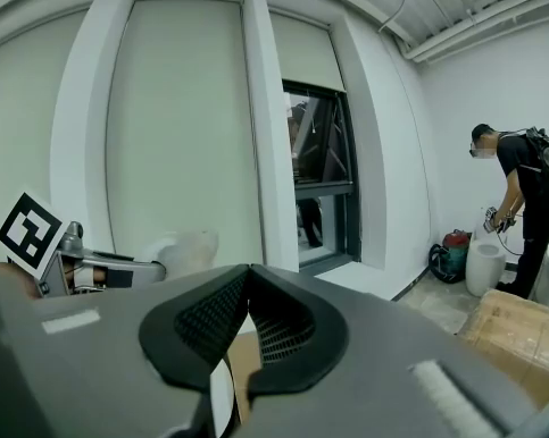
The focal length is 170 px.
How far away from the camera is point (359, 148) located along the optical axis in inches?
47.74

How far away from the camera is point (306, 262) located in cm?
145.7

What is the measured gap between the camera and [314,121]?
121.9 cm

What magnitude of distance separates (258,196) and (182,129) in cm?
53.5

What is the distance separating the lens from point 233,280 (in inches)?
4.01

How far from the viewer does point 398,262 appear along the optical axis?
1352 mm

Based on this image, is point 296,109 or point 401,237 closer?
point 296,109

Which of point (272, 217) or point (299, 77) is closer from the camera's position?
point (272, 217)

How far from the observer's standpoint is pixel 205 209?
80.9 centimetres

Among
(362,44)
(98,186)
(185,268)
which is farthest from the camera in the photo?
(362,44)

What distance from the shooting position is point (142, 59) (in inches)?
19.73

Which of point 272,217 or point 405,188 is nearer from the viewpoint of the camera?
point 272,217

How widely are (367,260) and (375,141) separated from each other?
94.2cm

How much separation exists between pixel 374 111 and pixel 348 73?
1.388 feet

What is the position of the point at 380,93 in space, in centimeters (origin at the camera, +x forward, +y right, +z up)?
(102.8, 87.3, 93.2)

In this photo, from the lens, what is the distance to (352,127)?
120.6cm

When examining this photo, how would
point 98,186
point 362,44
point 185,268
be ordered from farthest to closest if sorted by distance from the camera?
point 362,44
point 98,186
point 185,268

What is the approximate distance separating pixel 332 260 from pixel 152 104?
1.667 metres

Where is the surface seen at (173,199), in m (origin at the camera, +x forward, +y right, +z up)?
(0.733, -0.484, 0.083)

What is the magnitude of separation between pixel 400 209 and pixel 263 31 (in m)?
1.570

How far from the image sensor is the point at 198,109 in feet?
2.308

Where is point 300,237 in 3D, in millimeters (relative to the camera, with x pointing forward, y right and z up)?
(1437, 216, -156)

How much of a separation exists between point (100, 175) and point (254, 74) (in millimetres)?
956
